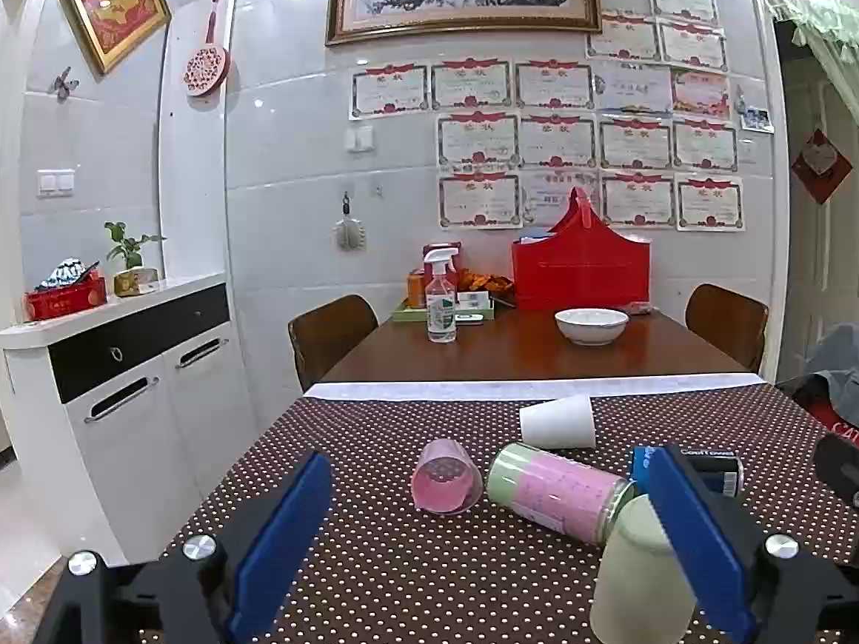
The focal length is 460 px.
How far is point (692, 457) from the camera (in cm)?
40.1
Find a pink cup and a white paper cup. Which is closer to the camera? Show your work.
Pink cup: at (444, 485), depth: about 44.6 cm
White paper cup: at (563, 422), depth: about 53.7 cm
Compare the depths: 44.6 < 53.7
Answer: pink cup
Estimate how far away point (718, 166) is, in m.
1.437
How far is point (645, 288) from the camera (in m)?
1.359
